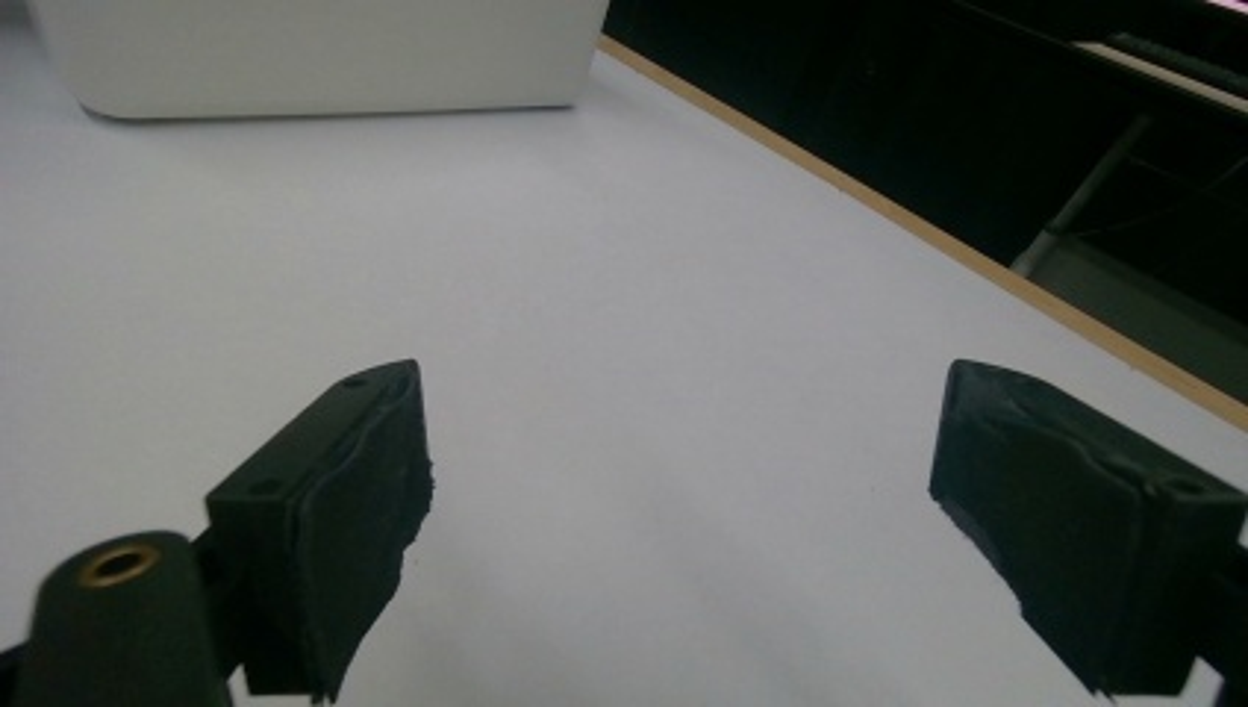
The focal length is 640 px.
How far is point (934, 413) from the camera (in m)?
0.27
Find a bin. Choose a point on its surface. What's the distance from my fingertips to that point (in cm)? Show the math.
Where the fingertips would meet: pixel (673, 390), depth ≈ 11.2 cm
Bin: pixel (316, 57), depth ≈ 29.4 cm
Ahead = object depth - fingertip depth = 29.4 - 11.2 = 18.2 cm
Right of the fingertips ≈ -15.0 cm
Down from the fingertips ≈ -14.3 cm
Distance = √(ahead² + right² + down²) = √(18.2² + (-15.0)² + (-14.3)²) = 27.6 cm
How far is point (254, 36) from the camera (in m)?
0.27
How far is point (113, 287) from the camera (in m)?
0.20
